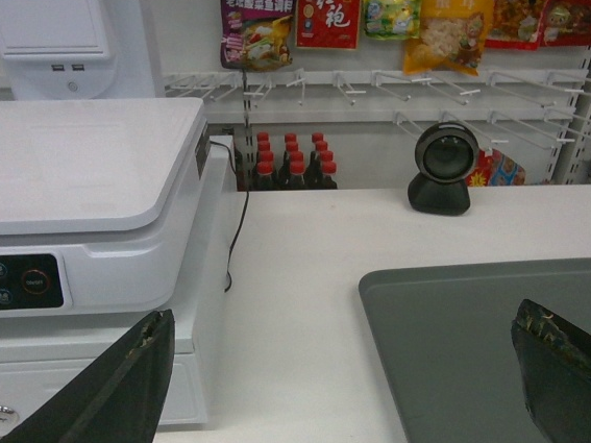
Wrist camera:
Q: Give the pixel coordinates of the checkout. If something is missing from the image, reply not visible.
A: (302,281)
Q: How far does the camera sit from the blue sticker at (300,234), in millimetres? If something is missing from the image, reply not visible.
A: not visible
